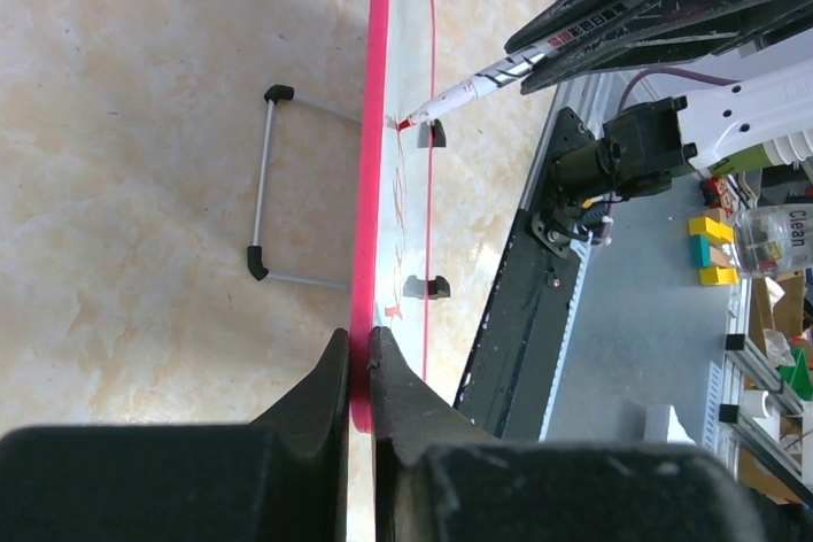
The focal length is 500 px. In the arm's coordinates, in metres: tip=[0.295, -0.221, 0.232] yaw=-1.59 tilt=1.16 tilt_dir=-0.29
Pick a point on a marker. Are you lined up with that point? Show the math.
Marker: at (518, 63)
Going straight down, the gripper lands at: (188, 363)
Gap right in the picture ≈ 0.063 m
Gap up in the picture ≈ 0.111 m
Picture right, in the arm's axes = (cos(yaw), sin(yaw)) = (cos(-1.59), sin(-1.59)) = (-0.019, -1.000)
Picture up, in the arm's axes = (-sin(yaw), cos(yaw)) = (1.000, -0.019)
Move = gap right × picture right + gap up × picture up = 0.063 × (-0.019, -1.000) + 0.111 × (1.000, -0.019) = (0.110, -0.065) m
Goal = tip + move = (0.295, -0.221) + (0.110, -0.065) = (0.405, -0.286) m
Length of the move = √(0.110² + (-0.065)²) = 0.128 m
Lined up (within 0.02 m)? 0.128 ≥ 0.02, so no
